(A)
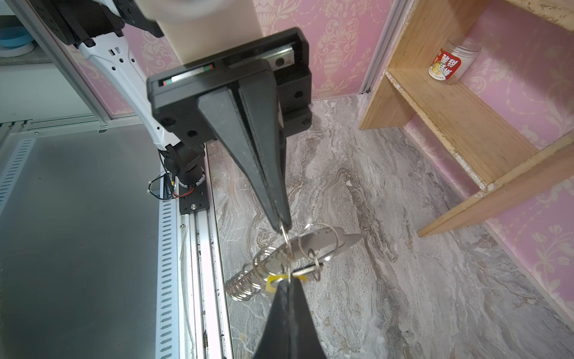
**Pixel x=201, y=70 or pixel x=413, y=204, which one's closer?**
pixel x=201, y=70

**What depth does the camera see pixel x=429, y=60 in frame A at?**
Roughly 0.580m from the viewpoint.

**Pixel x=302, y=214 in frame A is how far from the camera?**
Maybe 0.539m.

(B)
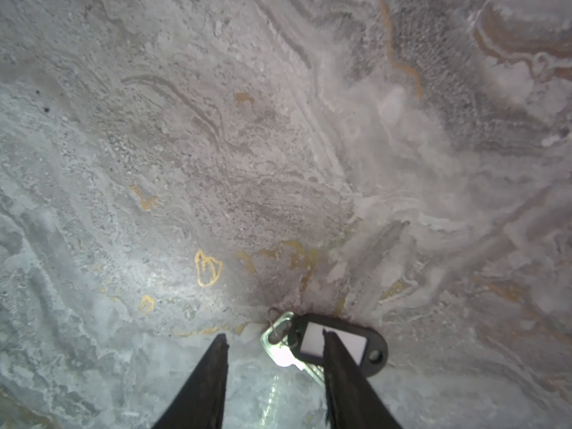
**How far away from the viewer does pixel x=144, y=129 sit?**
0.106m from the camera.

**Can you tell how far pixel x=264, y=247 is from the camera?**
Depth: 0.113m.

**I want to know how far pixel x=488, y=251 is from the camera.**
The camera is 0.117m from pixel x=488, y=251.

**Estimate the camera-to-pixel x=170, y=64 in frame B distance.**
Around 0.104m.

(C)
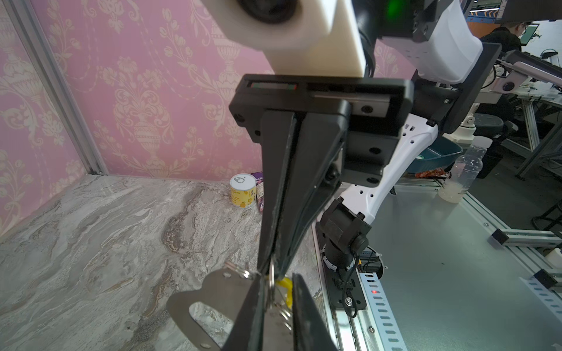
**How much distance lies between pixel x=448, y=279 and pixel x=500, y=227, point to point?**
0.306m

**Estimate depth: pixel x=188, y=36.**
0.503m.

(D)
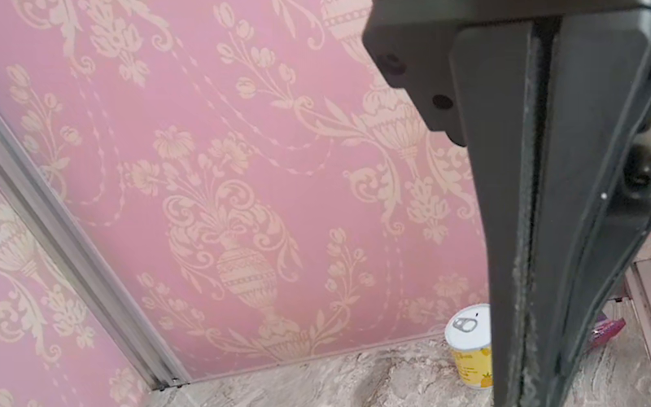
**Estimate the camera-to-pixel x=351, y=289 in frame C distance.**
I'd say 0.397m.

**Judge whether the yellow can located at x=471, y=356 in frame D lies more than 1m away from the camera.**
no

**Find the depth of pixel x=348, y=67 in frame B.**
0.107m from the camera.

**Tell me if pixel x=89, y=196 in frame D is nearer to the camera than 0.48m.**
no

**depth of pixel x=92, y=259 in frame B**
0.111m.

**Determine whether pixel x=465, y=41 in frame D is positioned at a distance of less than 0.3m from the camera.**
yes

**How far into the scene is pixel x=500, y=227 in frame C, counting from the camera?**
Roughly 0.572m.

